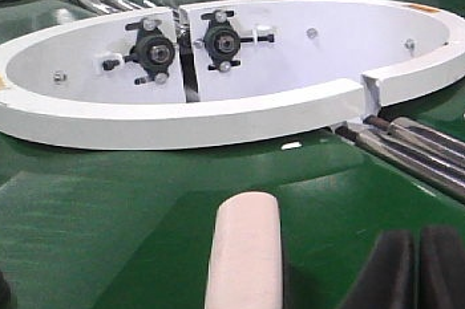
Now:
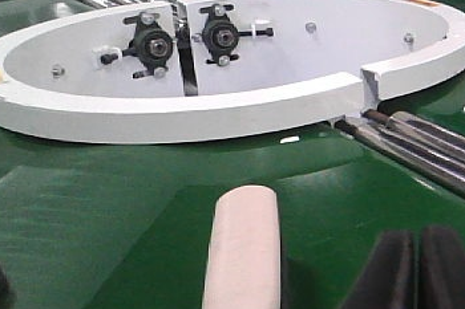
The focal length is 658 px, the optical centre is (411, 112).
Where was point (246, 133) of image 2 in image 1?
[247, 139]
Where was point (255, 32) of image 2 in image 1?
[257, 38]
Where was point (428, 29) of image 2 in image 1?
[429, 35]
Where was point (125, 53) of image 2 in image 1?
[127, 59]
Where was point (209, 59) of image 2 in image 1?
[210, 64]
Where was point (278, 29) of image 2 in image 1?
[279, 35]
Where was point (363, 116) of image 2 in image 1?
[364, 122]
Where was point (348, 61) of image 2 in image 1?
[349, 67]
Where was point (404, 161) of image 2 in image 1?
[405, 167]
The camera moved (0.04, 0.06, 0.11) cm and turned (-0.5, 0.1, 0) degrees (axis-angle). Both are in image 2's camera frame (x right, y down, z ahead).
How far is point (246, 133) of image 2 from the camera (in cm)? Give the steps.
In image 1: (247, 139)
Lens distortion: small
Corrected for the turn = (247, 139) rotated by (0.5, -0.1, 0) degrees = (246, 133)
Parallax in x = 246 - 246 = 0 px, too small to triangulate
Estimated depth ~ 62.8 cm
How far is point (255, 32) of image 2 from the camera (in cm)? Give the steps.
In image 1: (257, 38)
Lens distortion: small
Corrected for the turn = (257, 38) rotated by (0.5, -0.1, 0) degrees = (256, 32)
Parallax in x = 256 - 255 = 1 px, too small to triangulate
Estimated depth ~ 115.0 cm
